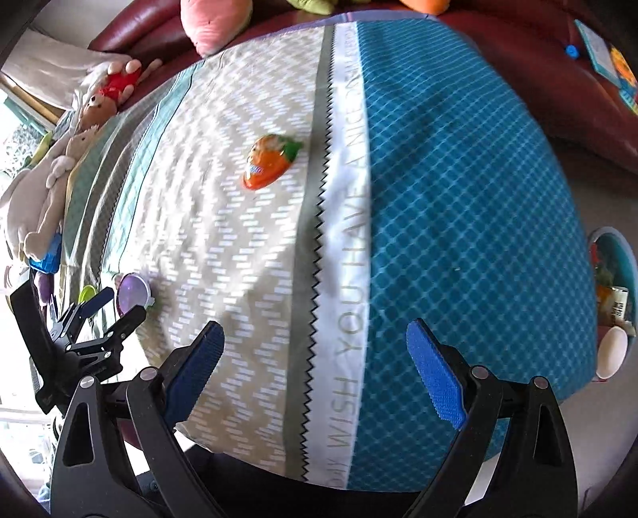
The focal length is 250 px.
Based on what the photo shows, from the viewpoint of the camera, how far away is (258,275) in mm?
205

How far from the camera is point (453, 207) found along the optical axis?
0.18 metres

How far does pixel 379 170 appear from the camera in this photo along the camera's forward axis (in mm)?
204

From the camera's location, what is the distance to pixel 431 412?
0.15 metres

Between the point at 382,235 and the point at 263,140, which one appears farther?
the point at 263,140

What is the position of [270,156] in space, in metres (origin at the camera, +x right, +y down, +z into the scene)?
(-0.044, -0.097, 0.221)

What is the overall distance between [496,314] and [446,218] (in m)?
0.09

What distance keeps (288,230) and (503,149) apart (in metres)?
0.24

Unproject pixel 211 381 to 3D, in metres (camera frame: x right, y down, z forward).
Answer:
(-0.099, 0.119, 0.195)

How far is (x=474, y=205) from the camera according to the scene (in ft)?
0.58

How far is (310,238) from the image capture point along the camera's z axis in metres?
0.20

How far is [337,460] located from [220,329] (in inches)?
6.20

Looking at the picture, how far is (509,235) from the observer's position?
162mm

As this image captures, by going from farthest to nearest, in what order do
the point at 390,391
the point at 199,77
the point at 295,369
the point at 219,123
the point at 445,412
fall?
the point at 199,77 > the point at 219,123 > the point at 295,369 > the point at 390,391 > the point at 445,412

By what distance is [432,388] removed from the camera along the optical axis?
7.9cm

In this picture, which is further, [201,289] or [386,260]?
[201,289]

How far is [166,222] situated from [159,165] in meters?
0.12
